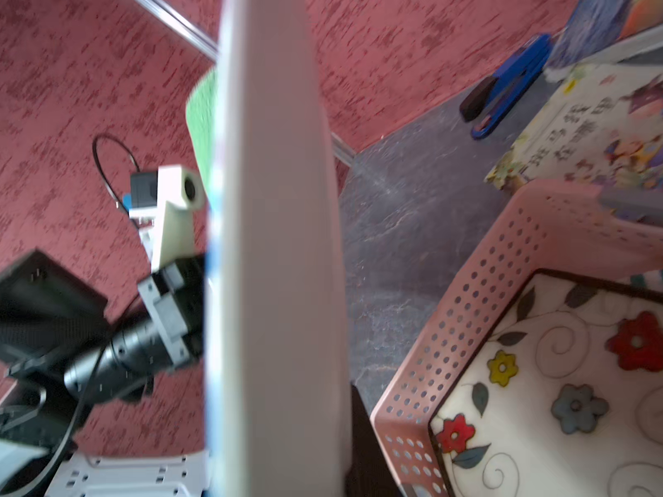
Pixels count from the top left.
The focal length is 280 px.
Looking at the picture, what's the actual width of the blue stapler? Answer in centimetres.
5.6 centimeters

What's the distance between the square flowered plate at 586,402 and the basket at 553,230? Answer in centimetres.
16.6 centimeters

Who is nearer to the camera, the basket or the square flowered plate?
the square flowered plate

